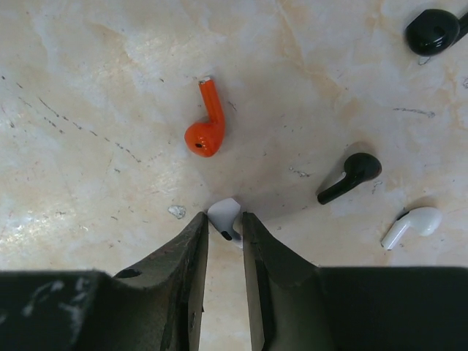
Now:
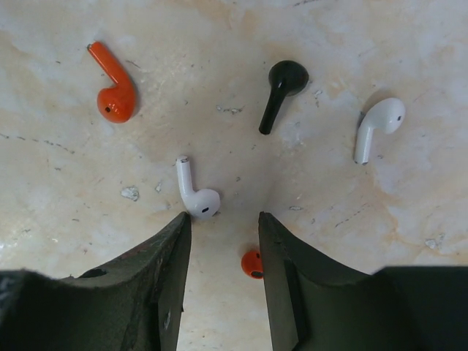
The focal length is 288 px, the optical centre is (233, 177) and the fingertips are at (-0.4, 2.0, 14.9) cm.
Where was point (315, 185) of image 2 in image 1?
[339, 250]
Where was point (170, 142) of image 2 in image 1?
[234, 181]
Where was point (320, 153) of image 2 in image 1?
[356, 229]
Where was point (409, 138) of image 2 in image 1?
[431, 238]
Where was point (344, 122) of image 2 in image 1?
[387, 211]
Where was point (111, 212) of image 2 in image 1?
[151, 221]
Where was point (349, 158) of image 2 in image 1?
[377, 239]
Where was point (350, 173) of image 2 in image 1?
[371, 250]
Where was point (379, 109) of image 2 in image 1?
[422, 214]
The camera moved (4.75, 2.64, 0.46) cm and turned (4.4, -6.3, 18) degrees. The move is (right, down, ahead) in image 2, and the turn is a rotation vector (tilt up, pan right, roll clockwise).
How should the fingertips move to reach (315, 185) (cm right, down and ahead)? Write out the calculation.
Same point in image 1: (339, 250)
Lens distortion: small
Corrected for the turn = (339, 250) rotated by (-4.4, 6.3, -18) degrees = (401, 234)
Shift in x = 401 − 315 = 86 px
Pixels from centre = 401 − 233 = 168 px
Depth = (focal length × move right − pixels from centre × move ahead) / shift = (288 × 4.75 − 168 × 0.46) / 86 = (1368 − 77.28) / 86 = 1290.72 / 86 = 15.0 cm
Right of the camera = (x − centre x) × depth / focal length = (315 − 233) × 15.0 / 288 = 4.3 cm
Down from the camera = (y − centre y) × depth / focal length = (185 − 177) × 15.0 / 288 = 0.4 cm
From the fingertips = (right, down, depth) − fingertips = (4.3, 0.4, 15.0) − (-0.4, 2.0, 14.9) = (4.7, -1.6, 0.1) cm
If I closed now, would that point be between the fingertips? maybe
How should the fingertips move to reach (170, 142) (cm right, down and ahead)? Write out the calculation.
Same point in image 1: (234, 181)
Lens distortion: small
Corrected for the turn = (234, 181) rotated by (-4.4, 6.3, -18) degrees = (270, 197)
Shift in x = 270 − 170 = 100 px
Pixels from centre = 270 − 233 = 37 px
Depth = (focal length × move right − pixels from centre × move ahead) / shift = (288 × 4.75 − 37 × 0.46) / 100 = (1368 − 17.02) / 100 = 1350.98 / 100 = 13.5 cm
Right of the camera = (x − centre x) × depth / focal length = (170 − 233) × 13.5 / 288 = -3.0 cm
Down from the camera = (y − centre y) × depth / focal length = (142 − 177) × 13.5 / 288 = -1.6 cm
From the fingertips = (right, down, depth) − fingertips = (-3.0, -1.6, 13.5) − (-0.4, 2.0, 14.9) = (-2.6, -3.6, -1.4) cm
If I closed now, would that point be between the fingertips? no
